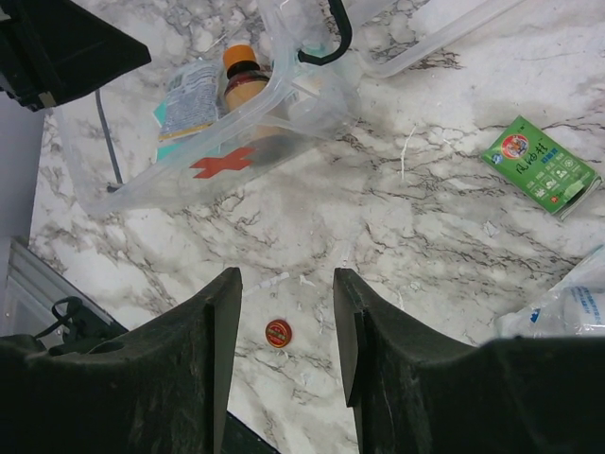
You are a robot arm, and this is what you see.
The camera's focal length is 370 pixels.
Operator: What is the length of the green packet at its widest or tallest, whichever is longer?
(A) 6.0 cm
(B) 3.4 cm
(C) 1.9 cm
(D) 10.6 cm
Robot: A
